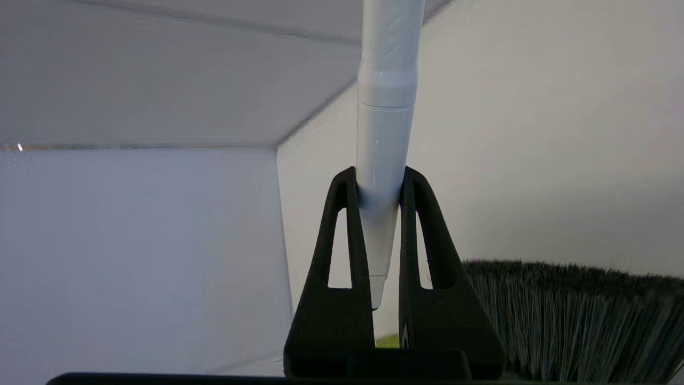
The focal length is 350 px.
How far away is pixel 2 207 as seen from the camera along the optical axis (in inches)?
19.74

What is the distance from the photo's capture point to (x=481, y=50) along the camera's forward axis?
307 millimetres

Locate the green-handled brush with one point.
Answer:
[577, 315]
